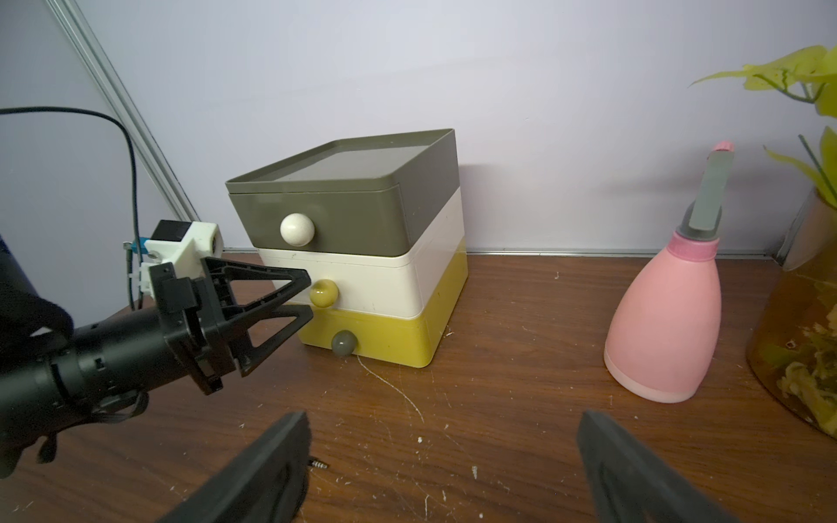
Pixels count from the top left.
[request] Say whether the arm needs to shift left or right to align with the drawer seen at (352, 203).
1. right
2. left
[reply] 2
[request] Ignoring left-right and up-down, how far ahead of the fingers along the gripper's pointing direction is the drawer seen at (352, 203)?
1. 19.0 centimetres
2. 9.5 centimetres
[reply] 1
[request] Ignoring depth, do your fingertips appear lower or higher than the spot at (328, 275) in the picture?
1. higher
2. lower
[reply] 2
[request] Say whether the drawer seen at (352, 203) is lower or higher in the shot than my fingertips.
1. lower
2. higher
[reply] 2
